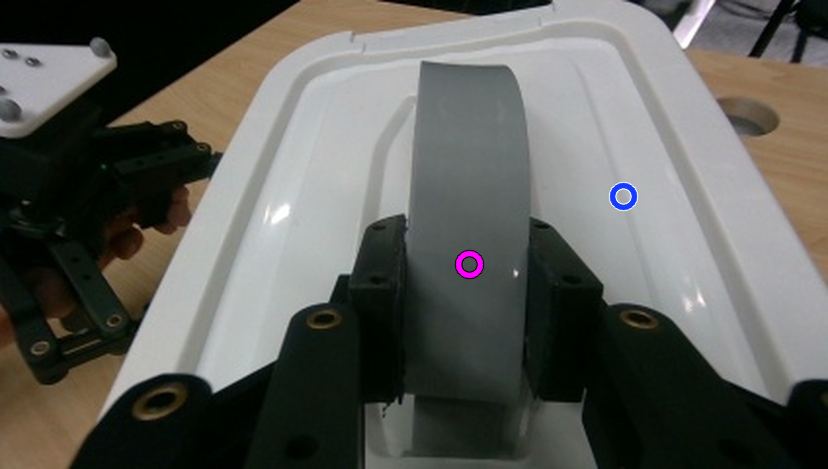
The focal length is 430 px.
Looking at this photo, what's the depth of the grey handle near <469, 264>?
0.089 metres
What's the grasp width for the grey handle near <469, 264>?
0.025 metres
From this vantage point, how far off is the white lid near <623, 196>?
0.136 metres
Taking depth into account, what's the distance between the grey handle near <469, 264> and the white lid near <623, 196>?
0.075 metres
